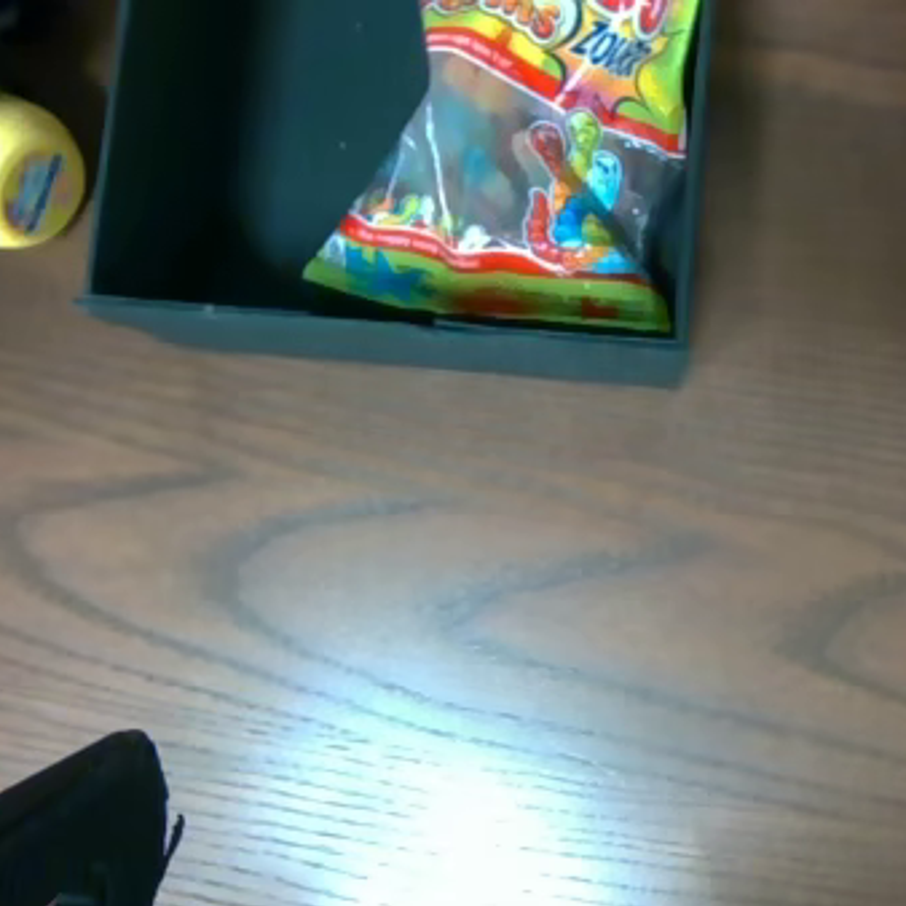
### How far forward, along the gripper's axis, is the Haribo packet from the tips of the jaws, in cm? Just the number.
24.8

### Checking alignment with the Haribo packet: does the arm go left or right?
left

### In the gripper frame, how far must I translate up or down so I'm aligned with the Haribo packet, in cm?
up by 2.3

